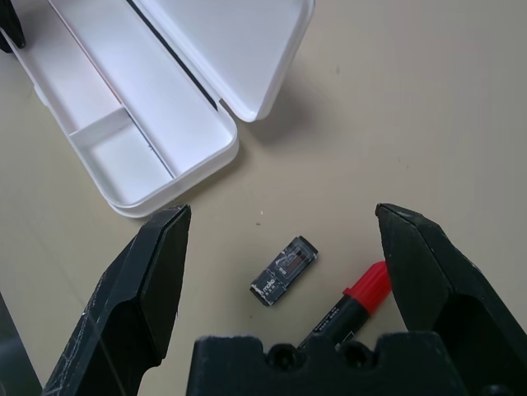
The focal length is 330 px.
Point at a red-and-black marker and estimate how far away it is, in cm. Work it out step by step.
Position in the image: (361, 300)
Edge pixels: (338, 302), (363, 323)
Size in the image = sqrt((363 - 338)^2 + (323 - 302)^2) = 33 px
Real size: about 1.8 cm
Distance from the camera = focal length * real size / size in the image = 330 * 1.8 / 33 = 18.0 cm
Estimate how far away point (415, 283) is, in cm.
9.5
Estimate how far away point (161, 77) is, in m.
0.231
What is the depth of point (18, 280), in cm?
18.8
